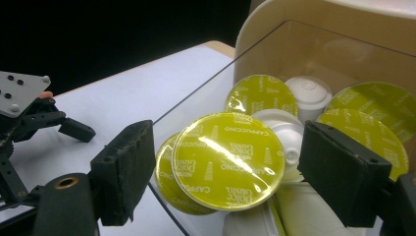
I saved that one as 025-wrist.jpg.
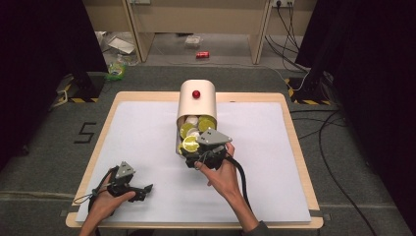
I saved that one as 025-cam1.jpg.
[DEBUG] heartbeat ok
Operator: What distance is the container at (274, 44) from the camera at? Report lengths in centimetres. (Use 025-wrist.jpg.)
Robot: 18.0 centimeters
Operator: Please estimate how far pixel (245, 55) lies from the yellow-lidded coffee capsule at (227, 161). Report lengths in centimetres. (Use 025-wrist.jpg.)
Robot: 9.4 centimeters
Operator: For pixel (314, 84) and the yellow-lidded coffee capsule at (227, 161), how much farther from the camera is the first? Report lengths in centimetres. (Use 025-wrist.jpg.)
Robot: 6.8 centimeters
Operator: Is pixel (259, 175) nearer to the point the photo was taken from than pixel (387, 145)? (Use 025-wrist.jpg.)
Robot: Yes
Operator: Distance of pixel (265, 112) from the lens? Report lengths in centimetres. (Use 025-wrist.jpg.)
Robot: 14.4 centimeters
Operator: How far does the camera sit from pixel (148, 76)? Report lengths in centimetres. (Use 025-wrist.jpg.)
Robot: 42.6 centimeters
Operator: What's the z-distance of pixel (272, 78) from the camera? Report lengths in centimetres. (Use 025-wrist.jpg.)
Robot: 15.6 centimeters
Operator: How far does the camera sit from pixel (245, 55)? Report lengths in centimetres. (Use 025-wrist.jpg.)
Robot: 16.2 centimeters
